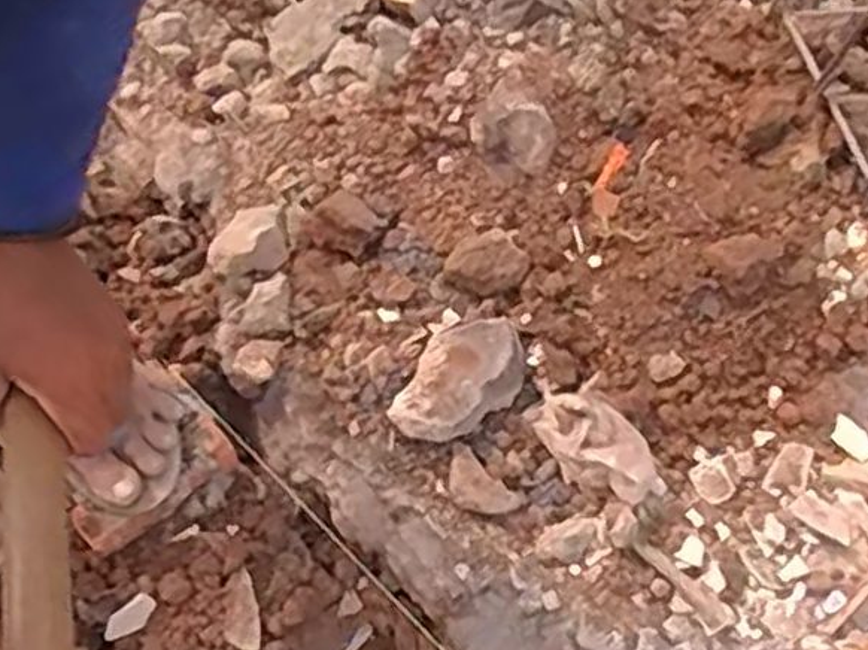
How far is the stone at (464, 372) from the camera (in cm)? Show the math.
Edge pixels: (390, 422), (518, 332)
True span: about 14.5 cm
Span in the image = sqrt((518 - 390)^2 + (422 - 332)^2) = 156 px
Focal length: about 980 px
Distance = focal length * true span / span in the image = 980 * 14.5 / 156 = 91.1 cm
